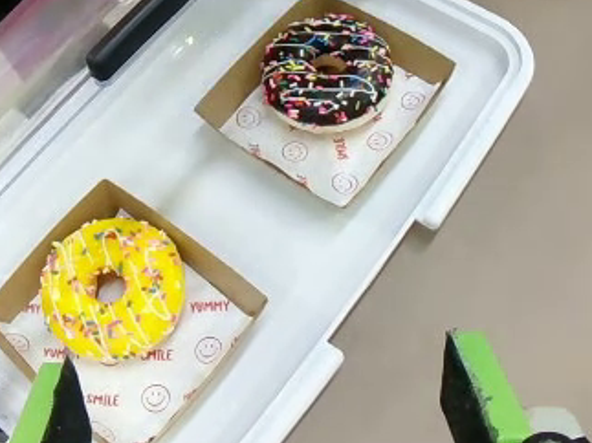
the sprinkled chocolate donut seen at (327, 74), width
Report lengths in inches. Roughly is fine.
approximately 4 inches

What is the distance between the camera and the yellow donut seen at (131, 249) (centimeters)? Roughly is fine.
approximately 41 centimeters

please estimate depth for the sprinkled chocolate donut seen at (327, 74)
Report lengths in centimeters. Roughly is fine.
approximately 45 centimeters

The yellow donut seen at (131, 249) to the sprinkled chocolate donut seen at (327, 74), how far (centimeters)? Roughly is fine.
approximately 18 centimeters

